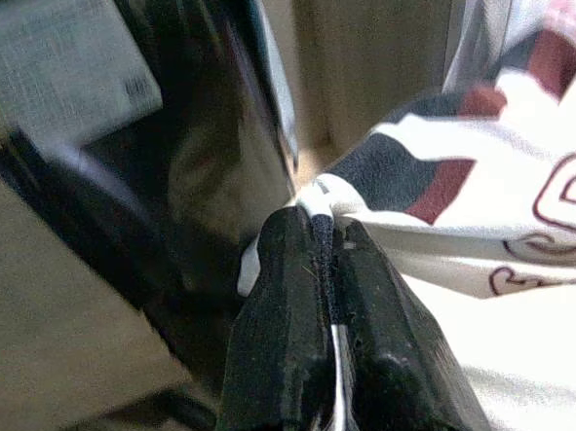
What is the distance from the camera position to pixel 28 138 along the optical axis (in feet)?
0.52

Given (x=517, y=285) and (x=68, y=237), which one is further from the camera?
(x=68, y=237)

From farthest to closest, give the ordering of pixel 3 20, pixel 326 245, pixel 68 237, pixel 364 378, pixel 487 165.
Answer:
pixel 68 237 → pixel 3 20 → pixel 487 165 → pixel 326 245 → pixel 364 378

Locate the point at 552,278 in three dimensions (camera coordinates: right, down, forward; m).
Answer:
(0.069, 0.016, 0.103)

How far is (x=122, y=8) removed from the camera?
0.478 feet

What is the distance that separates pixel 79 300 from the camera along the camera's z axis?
0.22 metres

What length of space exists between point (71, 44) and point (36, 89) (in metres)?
0.02

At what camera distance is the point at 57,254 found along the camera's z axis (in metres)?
0.20

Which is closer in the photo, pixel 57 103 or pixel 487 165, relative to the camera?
pixel 487 165

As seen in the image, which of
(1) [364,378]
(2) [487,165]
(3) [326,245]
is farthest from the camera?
(2) [487,165]

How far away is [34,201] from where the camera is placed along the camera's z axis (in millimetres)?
176

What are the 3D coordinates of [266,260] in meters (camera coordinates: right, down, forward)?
(-0.004, 0.009, 0.078)

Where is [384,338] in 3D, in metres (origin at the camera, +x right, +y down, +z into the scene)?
(0.015, 0.019, 0.062)

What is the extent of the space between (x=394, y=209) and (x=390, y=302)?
0.134 ft

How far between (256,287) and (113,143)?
0.14 meters

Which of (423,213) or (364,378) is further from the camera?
(423,213)

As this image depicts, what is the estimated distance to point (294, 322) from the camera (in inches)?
2.46

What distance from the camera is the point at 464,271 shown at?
0.10 meters

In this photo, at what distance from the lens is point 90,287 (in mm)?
219

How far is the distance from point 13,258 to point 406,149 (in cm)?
18.3

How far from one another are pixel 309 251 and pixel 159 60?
0.420ft

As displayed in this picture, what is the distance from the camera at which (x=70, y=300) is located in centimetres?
21.6
